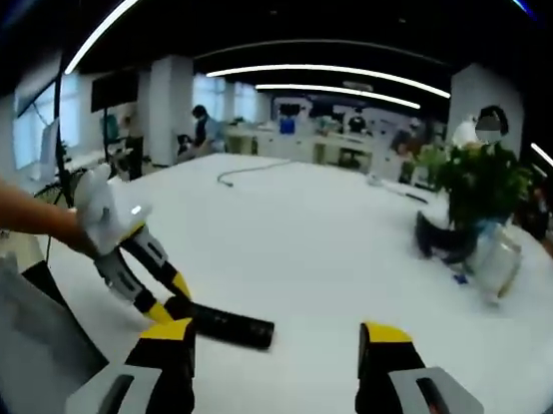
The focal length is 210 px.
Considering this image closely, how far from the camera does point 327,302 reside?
0.921ft

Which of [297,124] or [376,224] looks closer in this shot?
[376,224]

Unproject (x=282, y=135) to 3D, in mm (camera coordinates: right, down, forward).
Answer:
(80, -883, 2482)

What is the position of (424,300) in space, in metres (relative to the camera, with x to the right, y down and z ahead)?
(0.257, 0.156, 0.270)

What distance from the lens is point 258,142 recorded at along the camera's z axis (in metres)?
2.590

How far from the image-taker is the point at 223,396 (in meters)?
0.145

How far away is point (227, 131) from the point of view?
273.5 centimetres

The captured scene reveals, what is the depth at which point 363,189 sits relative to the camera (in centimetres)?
79.4

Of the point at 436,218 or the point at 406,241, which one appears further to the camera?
the point at 436,218

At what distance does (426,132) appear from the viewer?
3176 millimetres

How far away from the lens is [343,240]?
0.441 meters

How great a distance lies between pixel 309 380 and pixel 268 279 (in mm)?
176

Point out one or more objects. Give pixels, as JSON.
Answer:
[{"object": "potted green plant", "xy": [478, 180]}, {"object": "glass jar", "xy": [498, 259]}, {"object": "cable", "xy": [254, 169]}]

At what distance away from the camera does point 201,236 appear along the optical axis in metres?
0.425

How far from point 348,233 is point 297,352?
1.050ft

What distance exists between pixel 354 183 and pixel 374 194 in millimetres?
128

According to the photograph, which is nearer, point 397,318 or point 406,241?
point 397,318

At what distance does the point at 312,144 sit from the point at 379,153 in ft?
2.626
